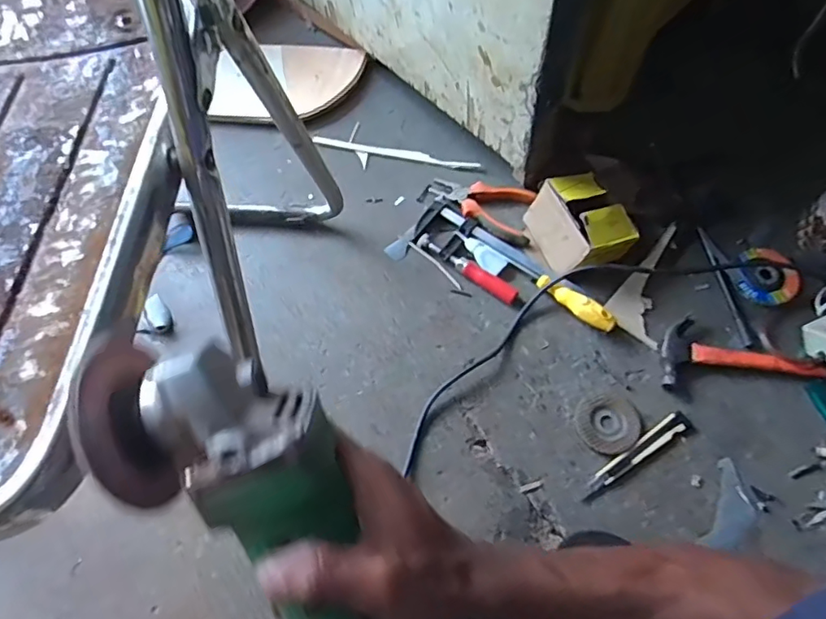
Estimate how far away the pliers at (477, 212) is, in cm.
78.0
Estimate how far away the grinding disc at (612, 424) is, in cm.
66.0
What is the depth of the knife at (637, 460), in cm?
63.8
